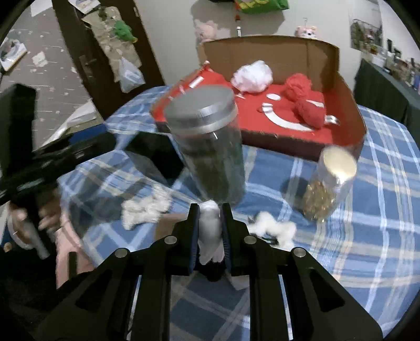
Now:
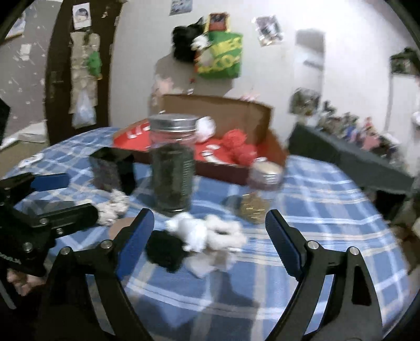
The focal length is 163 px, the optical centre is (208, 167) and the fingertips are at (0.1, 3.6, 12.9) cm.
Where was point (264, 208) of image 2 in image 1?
[328, 205]
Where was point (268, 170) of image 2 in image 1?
[335, 170]
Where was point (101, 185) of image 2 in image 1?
[145, 172]
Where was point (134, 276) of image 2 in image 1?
[175, 279]
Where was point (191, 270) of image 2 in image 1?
[230, 281]
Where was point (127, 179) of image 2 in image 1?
[169, 163]
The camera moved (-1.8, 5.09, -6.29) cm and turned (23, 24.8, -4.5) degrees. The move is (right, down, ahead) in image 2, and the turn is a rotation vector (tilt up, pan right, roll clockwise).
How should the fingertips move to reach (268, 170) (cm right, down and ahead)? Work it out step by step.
In image 1: (335, 170)
Lens distortion: large, but it mostly cancels out here
With the camera's turn undone = (335, 170) rotated by (-23, -24.8, 4.5) degrees = (249, 239)
Shift in y = 239 − 170 = 69 px
Pixels from centre = 239 − 167 = 72 px
Depth = (focal length × move down − pixels from centre × move ahead) / shift = (163 × 5.09 − 72 × (-6.29)) / 69 = (829.67 − (-452.88)) / 69 = 1282.55 / 69 = 18.6 cm
Right of the camera ≈ 7.2 cm
Down from the camera ≈ 0.4 cm
Offset = (right, down, depth) − fingertips = (7.2, 0.4, 18.6) − (0.1, 3.6, 12.9) = (7.1, -3.2, 5.7) cm
Between the fingers? no
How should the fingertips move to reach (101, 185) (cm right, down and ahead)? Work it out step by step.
In image 1: (145, 172)
Lens distortion: too large to triangulate
Depth ≈ 22.1 cm
Right of the camera ≈ -17.4 cm
Down from the camera ≈ 2.9 cm
Offset = (right, down, depth) − fingertips = (-17.4, 2.9, 22.1) − (0.1, 3.6, 12.9) = (-17.5, -0.7, 9.2) cm
Between the fingers? no
